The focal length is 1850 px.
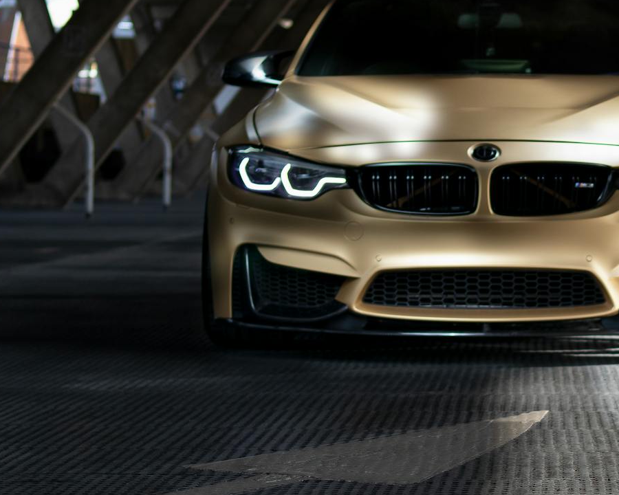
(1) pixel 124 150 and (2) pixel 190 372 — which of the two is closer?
(2) pixel 190 372

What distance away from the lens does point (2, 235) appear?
63.8 feet

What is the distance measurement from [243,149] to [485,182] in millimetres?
961

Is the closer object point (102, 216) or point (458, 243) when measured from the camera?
point (458, 243)

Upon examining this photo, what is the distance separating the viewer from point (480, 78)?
7.43 metres

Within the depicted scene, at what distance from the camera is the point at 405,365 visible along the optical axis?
24.0 ft

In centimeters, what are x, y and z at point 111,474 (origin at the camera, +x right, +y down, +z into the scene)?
(-52, 60, 493)

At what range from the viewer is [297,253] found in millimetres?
6858

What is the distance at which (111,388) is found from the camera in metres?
6.71

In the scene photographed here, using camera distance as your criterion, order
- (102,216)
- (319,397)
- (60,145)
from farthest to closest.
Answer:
(60,145), (102,216), (319,397)

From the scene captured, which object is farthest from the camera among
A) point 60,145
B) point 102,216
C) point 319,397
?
point 60,145

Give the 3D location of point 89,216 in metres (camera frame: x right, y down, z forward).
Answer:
(-2.97, -0.42, 25.22)

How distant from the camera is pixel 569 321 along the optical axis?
6737 millimetres

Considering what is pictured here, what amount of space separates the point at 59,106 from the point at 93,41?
295 cm

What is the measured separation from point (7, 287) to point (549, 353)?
4989mm

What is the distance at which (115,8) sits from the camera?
946 inches

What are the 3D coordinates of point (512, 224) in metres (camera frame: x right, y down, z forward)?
(0.74, -0.08, 6.72)

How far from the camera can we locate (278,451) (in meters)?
5.25

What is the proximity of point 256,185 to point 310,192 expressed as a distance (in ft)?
0.80

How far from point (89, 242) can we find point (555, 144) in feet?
38.7

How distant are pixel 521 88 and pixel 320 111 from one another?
820 millimetres

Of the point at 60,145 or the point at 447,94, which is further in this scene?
the point at 60,145

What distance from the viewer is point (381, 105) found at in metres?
7.13
